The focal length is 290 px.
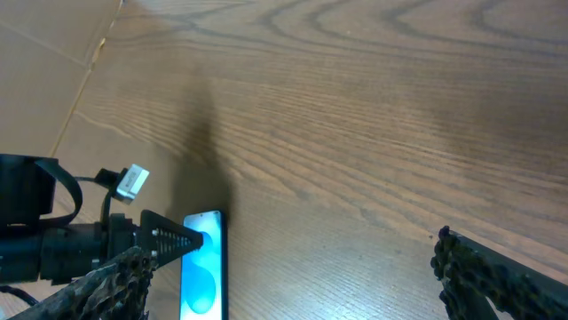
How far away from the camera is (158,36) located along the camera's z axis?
611mm

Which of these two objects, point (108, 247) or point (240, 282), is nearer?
point (108, 247)

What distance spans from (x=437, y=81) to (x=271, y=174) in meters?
0.219

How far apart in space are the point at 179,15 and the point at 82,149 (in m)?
0.363

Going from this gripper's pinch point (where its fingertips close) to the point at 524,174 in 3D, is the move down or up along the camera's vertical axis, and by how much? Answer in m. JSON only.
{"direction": "up", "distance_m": 0.021}

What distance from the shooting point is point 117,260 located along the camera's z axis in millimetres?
80

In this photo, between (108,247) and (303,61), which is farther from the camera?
(303,61)

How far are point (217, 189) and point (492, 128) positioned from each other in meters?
0.332

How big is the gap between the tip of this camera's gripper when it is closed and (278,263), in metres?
0.259

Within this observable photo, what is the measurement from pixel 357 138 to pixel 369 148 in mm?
19

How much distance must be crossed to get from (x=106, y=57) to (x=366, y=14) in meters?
0.635

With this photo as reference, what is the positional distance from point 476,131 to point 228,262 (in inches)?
12.50

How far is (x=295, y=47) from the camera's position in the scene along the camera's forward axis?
1.360 feet

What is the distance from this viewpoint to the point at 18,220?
0.882 feet

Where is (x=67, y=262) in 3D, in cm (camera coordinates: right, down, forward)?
(-21.3, 10.3, 28.3)

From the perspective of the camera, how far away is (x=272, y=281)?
335mm

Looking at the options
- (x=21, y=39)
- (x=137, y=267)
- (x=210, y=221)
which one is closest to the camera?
(x=137, y=267)

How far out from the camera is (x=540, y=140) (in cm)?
25.0

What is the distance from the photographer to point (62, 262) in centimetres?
28.1

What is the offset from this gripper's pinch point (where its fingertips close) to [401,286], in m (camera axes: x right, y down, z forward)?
(0.114, 0.086, 0.176)

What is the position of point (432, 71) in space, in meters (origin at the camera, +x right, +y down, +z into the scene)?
(0.165, -0.095, 0.312)

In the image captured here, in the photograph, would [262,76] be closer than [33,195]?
No

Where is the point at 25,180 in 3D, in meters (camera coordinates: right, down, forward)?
(-0.240, 0.020, 0.267)

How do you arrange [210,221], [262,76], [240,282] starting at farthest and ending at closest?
[262,76] → [210,221] → [240,282]

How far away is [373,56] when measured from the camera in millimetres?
351

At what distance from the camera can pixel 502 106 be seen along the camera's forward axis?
0.887 ft

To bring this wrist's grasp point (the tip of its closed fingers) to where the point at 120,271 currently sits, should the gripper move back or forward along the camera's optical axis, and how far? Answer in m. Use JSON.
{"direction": "back", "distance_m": 0.018}
